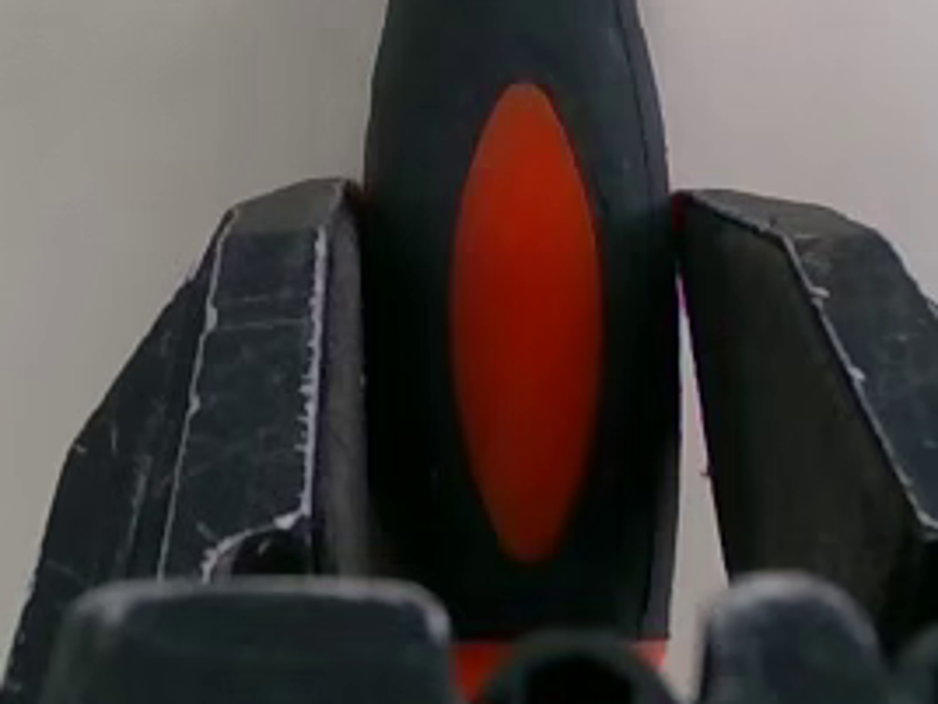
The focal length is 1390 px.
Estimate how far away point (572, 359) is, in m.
0.092
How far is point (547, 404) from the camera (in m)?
0.091
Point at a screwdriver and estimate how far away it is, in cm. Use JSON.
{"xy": [523, 397], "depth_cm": 9.1}
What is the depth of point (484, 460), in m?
0.091
